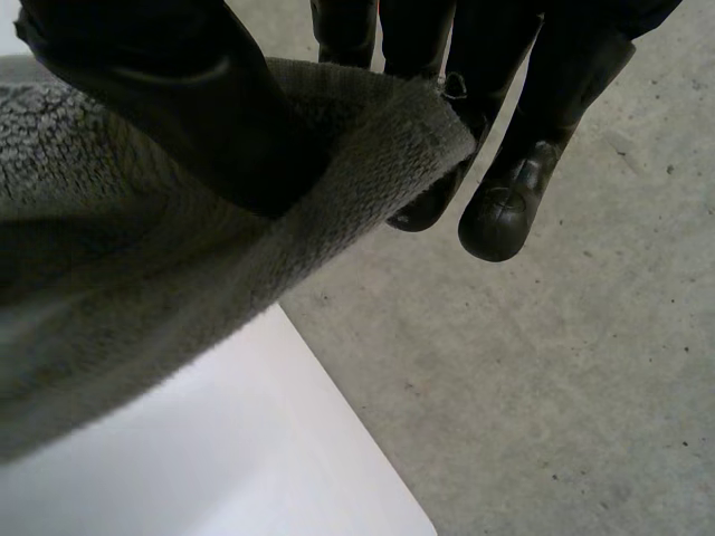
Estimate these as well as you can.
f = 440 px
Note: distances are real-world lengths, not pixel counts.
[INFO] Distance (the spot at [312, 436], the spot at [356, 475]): 9 centimeters
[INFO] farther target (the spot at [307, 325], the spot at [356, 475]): the spot at [307, 325]
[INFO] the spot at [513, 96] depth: 65 centimeters
